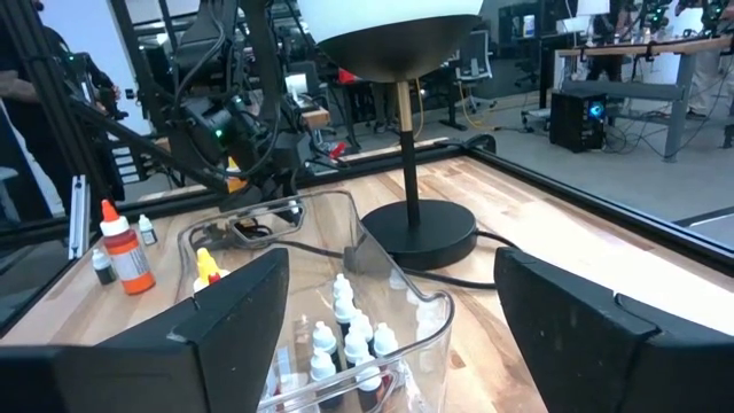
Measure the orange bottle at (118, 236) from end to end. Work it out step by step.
True size ≈ 12.1 cm
Endpoints: (103, 200), (142, 292)
Size in the image = √((142 − 103)² + (292 − 200)²) = 100 px
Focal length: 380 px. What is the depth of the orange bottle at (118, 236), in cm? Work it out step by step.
Distance from the camera = focal length × true size / size in the image = 380 × 12.1 / 100 = 46.0 cm
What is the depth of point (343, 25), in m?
0.340
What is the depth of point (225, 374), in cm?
6.8
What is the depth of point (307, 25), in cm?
38.1
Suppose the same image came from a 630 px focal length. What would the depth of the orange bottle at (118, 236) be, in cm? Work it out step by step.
Distance from the camera = focal length × true size / size in the image = 630 × 12.1 / 100 = 76.2 cm
